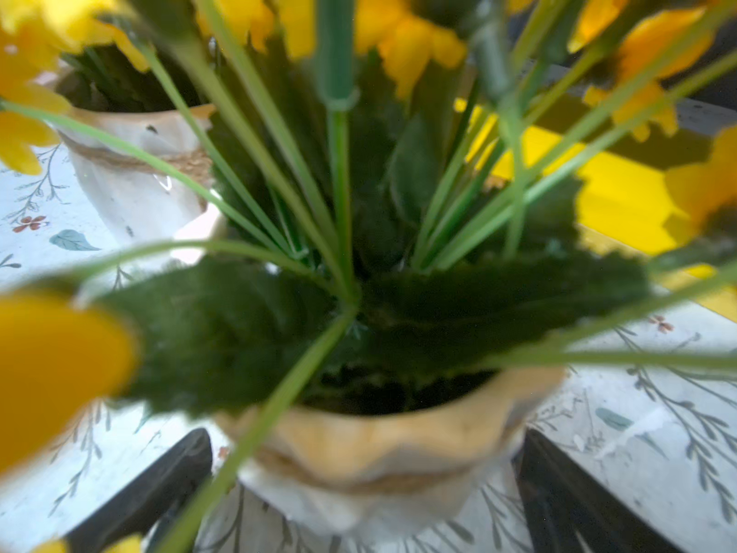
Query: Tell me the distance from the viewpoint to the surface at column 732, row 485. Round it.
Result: around 11 centimetres
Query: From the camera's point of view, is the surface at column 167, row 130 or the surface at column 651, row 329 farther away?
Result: the surface at column 651, row 329
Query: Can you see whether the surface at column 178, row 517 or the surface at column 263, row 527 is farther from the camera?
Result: the surface at column 263, row 527
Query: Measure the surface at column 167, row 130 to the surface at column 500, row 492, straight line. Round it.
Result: around 17 centimetres
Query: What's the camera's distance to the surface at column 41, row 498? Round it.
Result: around 10 centimetres
